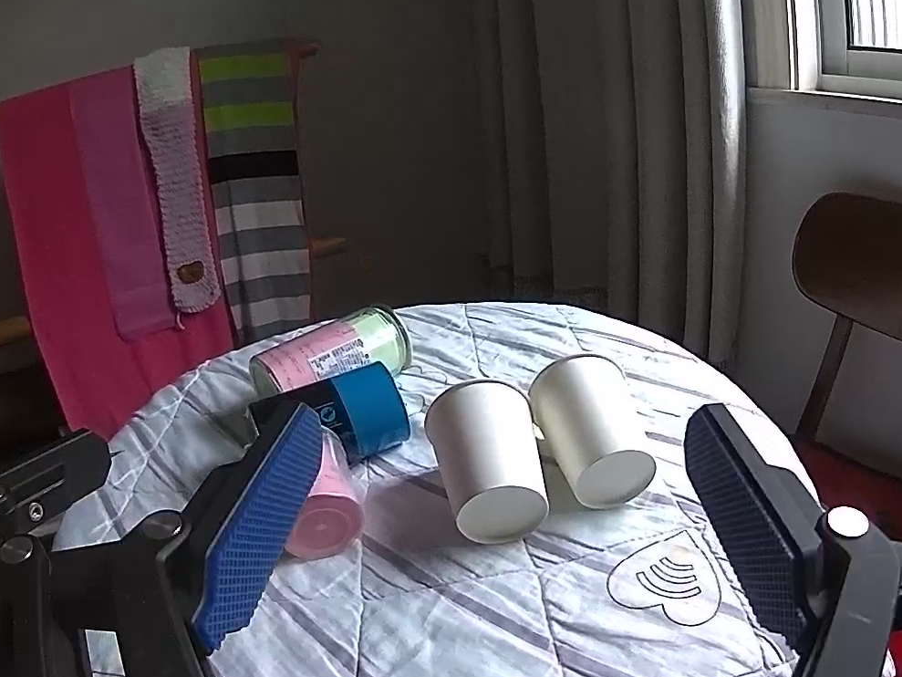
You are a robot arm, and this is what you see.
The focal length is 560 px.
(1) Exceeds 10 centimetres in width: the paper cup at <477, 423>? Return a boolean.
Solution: false
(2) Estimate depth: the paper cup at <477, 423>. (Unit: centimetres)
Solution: around 32.3 centimetres
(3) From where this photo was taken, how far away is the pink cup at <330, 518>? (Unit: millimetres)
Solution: around 288 millimetres
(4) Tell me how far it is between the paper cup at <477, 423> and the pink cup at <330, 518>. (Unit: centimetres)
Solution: around 10.4 centimetres
